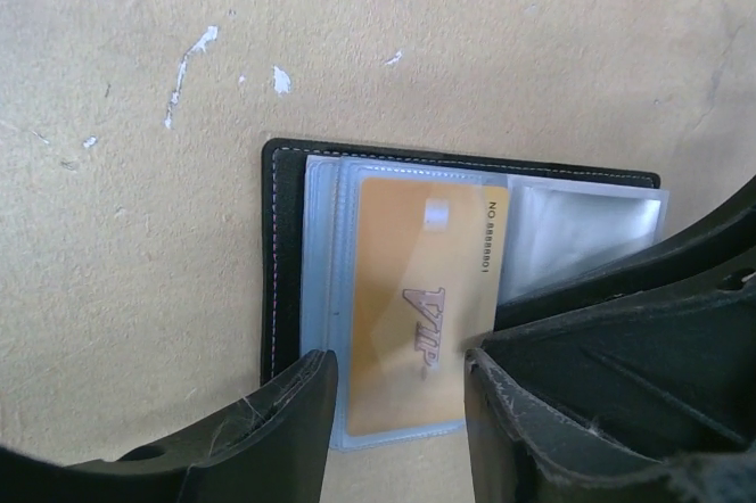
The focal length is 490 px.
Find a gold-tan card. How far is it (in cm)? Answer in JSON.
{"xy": [432, 224], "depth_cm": 15.8}
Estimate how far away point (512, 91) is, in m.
0.175
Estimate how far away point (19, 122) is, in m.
0.121
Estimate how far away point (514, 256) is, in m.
0.179
